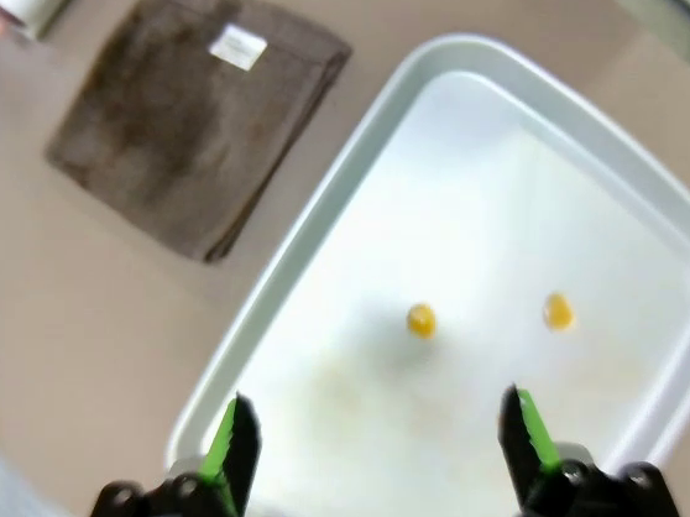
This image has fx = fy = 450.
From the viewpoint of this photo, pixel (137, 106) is 10.6 inches away.
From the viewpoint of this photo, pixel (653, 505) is 2.7 inches away.
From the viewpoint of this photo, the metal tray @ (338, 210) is 10.5 inches away.
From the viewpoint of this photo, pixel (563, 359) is 10.6 inches away.
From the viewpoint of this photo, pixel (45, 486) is 11.1 inches away.
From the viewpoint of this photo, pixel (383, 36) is 10.8 inches away.
